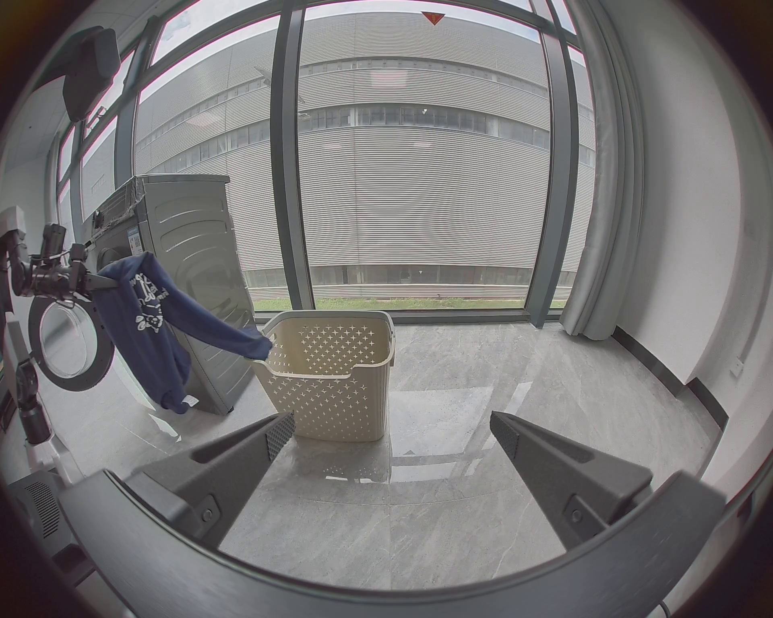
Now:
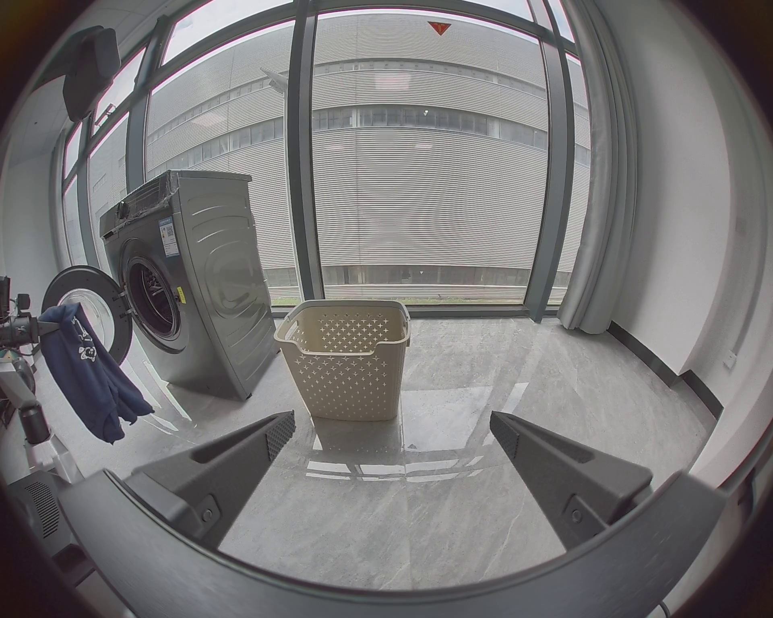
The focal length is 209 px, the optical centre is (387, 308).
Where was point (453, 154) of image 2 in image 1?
[449, 149]
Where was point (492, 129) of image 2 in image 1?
[492, 127]
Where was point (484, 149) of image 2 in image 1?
[485, 147]
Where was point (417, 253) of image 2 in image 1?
[411, 255]
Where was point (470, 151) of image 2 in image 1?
[467, 146]
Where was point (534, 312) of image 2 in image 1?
[535, 316]
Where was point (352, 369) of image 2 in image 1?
[329, 392]
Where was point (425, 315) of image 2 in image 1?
[420, 321]
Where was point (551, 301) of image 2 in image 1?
[554, 304]
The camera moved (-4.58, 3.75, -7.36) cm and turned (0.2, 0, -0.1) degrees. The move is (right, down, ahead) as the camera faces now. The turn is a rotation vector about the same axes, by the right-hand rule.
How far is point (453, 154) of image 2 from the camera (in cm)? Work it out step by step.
In image 1: (449, 149)
Lens distortion: too large to triangulate
Depth by eye ≈ 97.3 cm
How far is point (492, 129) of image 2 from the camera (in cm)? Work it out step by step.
In image 1: (492, 127)
Lens distortion: too large to triangulate
Depth by eye ≈ 88.5 cm
